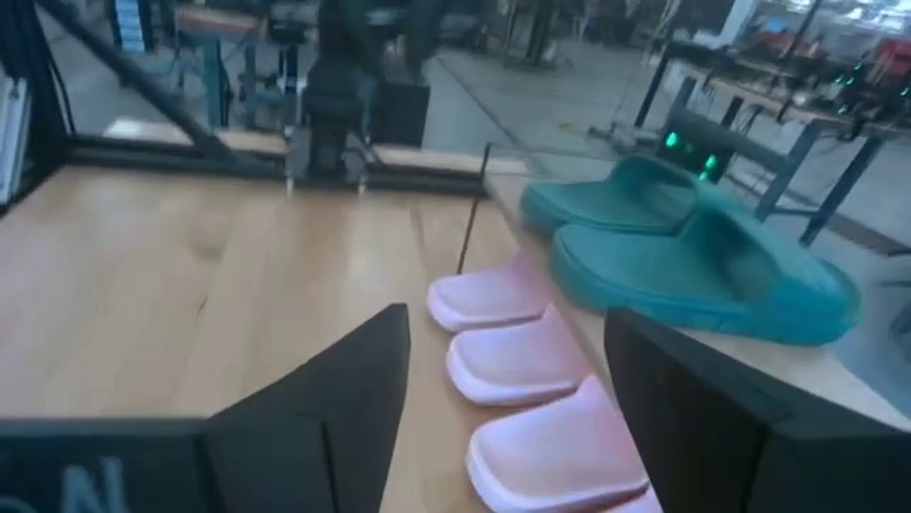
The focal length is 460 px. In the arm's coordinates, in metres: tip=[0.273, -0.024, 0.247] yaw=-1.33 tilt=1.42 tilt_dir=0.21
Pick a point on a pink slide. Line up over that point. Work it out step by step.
Pink slide: at (517, 364)
Spot straight below the gripper: below the image
Error right in the image ≈ 0.099 m
Error up in the image ≈ 0.258 m
Image right, in the arm's axes = (cos(yaw), sin(yaw)) = (cos(-1.33), sin(-1.33)) = (0.238, -0.971)
Image up, in the arm's axes = (-sin(yaw), cos(yaw)) = (0.971, 0.238)
Move = error right · image right + error up · image up = 0.099 · (0.238, -0.971) + 0.258 · (0.971, 0.238) = (0.274, -0.035) m
Target = tip + move = (0.273, -0.024) + (0.274, -0.035) = (0.547, -0.059) m
Length of the move = √(0.274² + (-0.035)²) = 0.276 m
Lined up before moving (within 0.02 m)? 0.276 ≥ 0.02, so no
